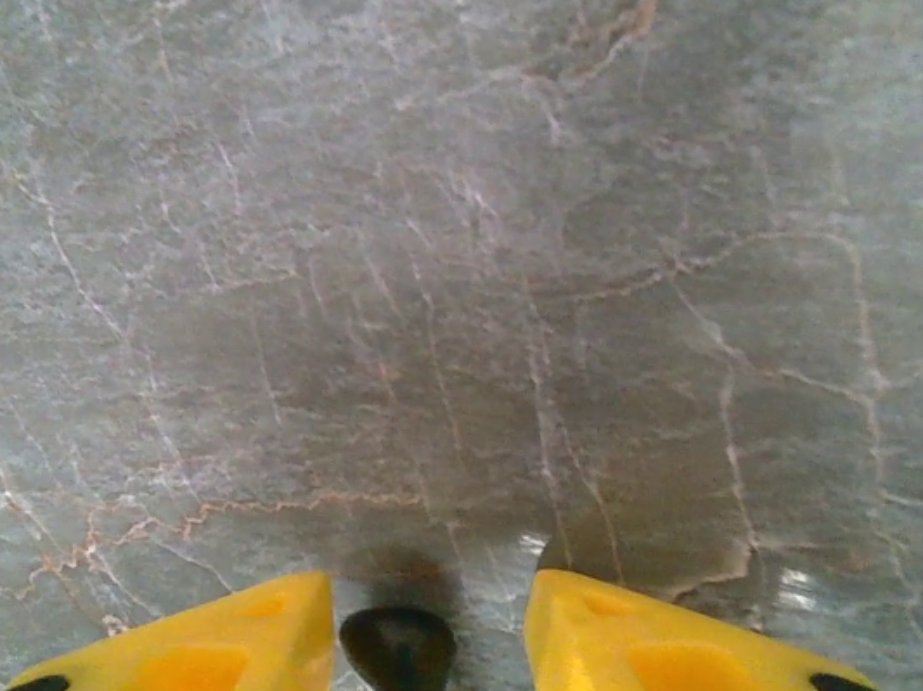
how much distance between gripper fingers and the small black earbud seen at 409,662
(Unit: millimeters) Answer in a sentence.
The small black earbud seen at 409,662 sits 10 millimeters from the gripper's fingertips.
